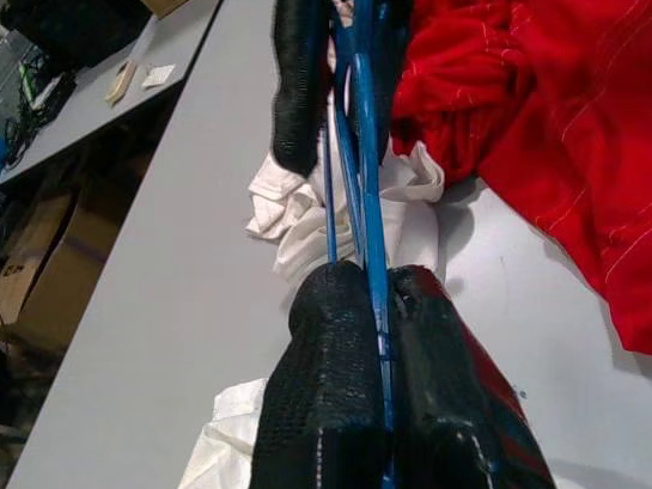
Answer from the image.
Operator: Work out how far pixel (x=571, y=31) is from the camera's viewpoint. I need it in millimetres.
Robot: 342
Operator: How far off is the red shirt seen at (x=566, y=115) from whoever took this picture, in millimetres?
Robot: 317
